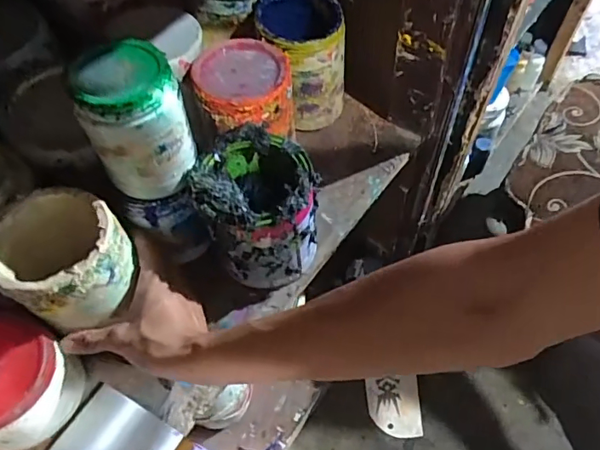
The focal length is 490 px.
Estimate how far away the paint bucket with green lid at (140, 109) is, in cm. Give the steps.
Edges: (101, 48), (174, 193)
True size ≈ 13.6 cm
Size in pixels = sqrt((174 - 101)^2 + (193 - 48)^2) = 162 px
Distance from the camera = focal length * true size / size in pixels = 490 * 13.6 / 162 = 41.1 cm
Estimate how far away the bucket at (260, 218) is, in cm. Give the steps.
Edges: (254, 124), (254, 289)
True size ≈ 16.9 cm
Size in pixels = 289 - 124 = 165 px
Distance from the camera = focal length * true size / size in pixels = 490 * 16.9 / 165 = 50.2 cm
